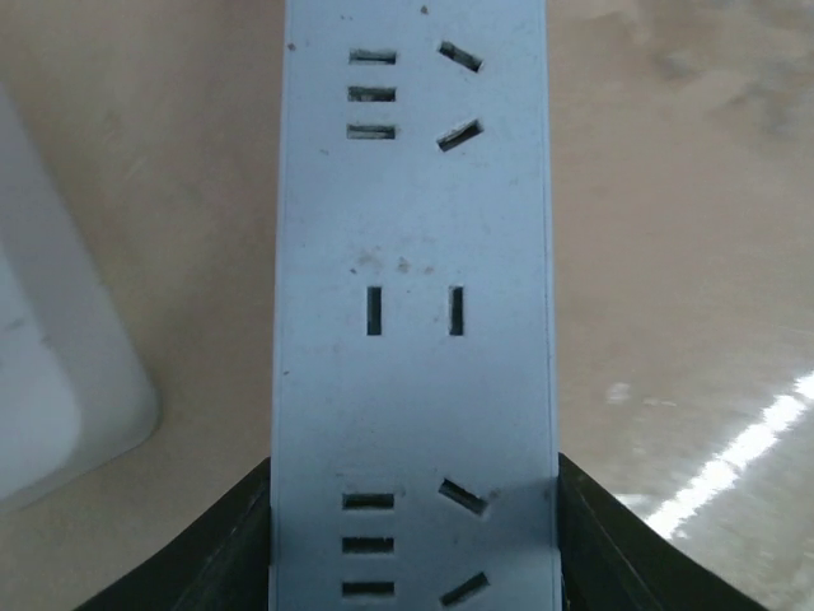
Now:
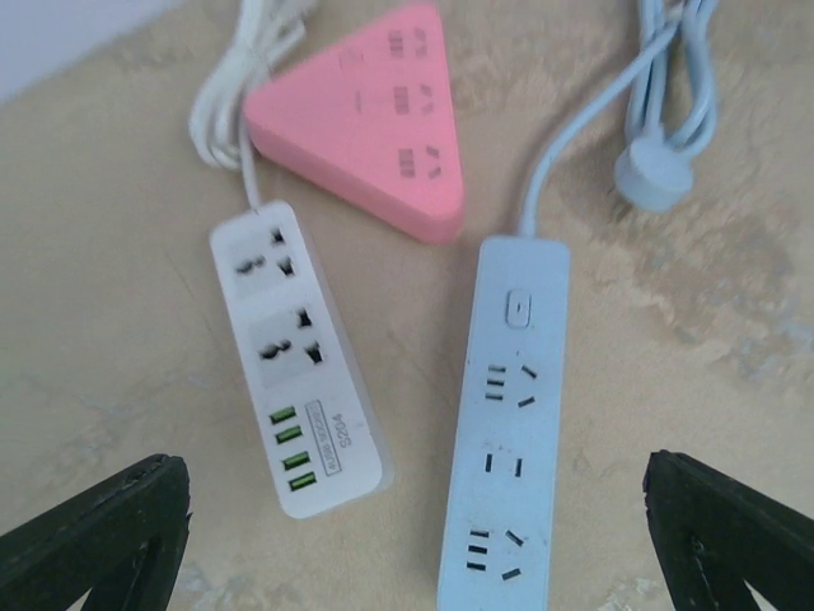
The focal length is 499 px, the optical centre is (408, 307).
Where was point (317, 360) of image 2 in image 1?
out of view
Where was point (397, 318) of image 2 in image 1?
[126, 83]
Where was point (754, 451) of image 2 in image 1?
[788, 255]
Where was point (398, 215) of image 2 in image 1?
out of view
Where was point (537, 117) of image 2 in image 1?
out of view
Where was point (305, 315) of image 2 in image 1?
out of view
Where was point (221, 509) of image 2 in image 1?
out of view
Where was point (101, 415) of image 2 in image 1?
out of view
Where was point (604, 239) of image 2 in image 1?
out of view
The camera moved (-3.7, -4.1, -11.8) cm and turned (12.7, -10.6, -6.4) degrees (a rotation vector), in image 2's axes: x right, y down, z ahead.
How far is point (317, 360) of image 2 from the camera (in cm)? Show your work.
Same point in image 1: out of view, so can't triangulate
Depth by eye: about 23.7 cm
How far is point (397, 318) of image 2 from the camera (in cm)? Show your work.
Same point in image 1: (126, 83)
Lens distortion: small
Corrected for the turn = (126, 83) rotated by (-12.7, 10.6, 6.4) degrees = (269, 196)
Disparity in x = 269 - 397 = -128 px
Pixels from centre = 269 - 408 = -139 px
Depth = (focal length * move right - pixels from centre * move ahead) / disparity = (499 * (-3.7) - (-139) * (-11.8)) / (-128) = (-1846.3 - 1640.2) / (-128) = -3486.5 / (-128) = 27.2 cm
